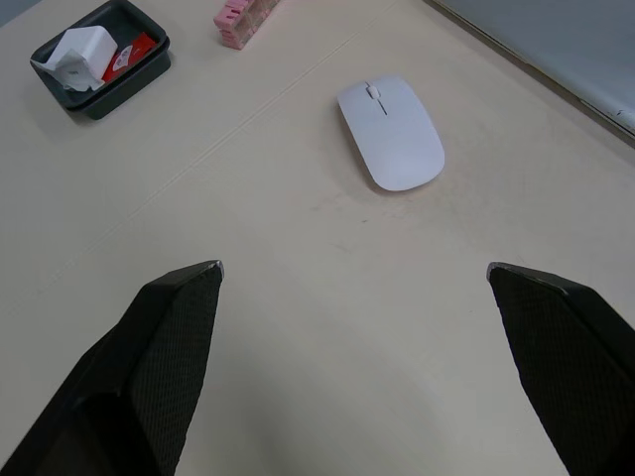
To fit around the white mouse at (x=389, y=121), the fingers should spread 5 cm.
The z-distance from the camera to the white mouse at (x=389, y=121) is 29 cm.
